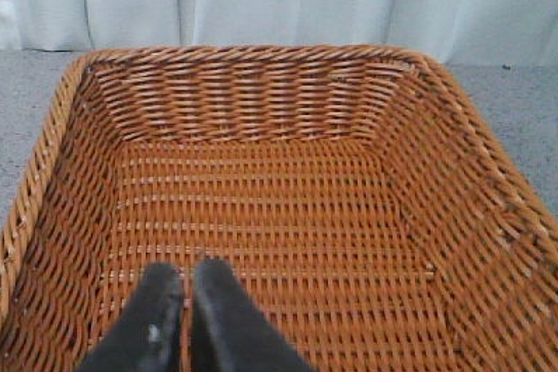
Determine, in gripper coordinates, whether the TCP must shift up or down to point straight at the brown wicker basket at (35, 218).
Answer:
Down.
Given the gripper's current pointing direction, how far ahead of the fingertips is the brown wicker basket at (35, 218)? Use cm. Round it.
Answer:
18 cm.
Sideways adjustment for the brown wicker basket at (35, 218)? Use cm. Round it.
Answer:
Left 6 cm.
